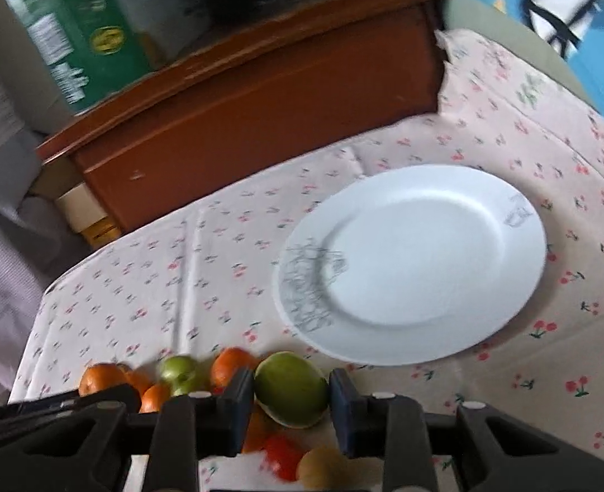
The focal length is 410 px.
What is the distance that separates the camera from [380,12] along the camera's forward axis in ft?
1.22

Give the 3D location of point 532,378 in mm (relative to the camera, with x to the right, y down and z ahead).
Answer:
(130, 71, 199)

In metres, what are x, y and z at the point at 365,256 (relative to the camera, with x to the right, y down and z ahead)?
(0.049, 0.008, 0.323)

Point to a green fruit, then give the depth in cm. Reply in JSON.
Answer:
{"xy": [291, 388], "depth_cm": 13.2}

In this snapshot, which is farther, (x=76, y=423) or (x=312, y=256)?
(x=312, y=256)

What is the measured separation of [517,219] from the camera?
0.28 meters

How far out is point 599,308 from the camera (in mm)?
209

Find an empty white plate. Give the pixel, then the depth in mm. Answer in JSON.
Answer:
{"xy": [412, 261], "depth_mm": 300}

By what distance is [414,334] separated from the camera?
0.24 m

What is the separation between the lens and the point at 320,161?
46.1cm

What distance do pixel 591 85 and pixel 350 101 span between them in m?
0.28

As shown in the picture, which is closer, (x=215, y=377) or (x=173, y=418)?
(x=173, y=418)

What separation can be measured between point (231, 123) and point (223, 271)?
17.3cm

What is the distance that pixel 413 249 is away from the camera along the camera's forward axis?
30.9cm

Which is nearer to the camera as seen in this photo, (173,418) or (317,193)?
(173,418)

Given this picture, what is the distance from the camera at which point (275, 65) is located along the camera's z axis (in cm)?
41.0

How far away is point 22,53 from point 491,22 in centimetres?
84.5

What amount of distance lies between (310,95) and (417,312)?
10.95 inches

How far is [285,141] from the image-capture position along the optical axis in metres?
0.47
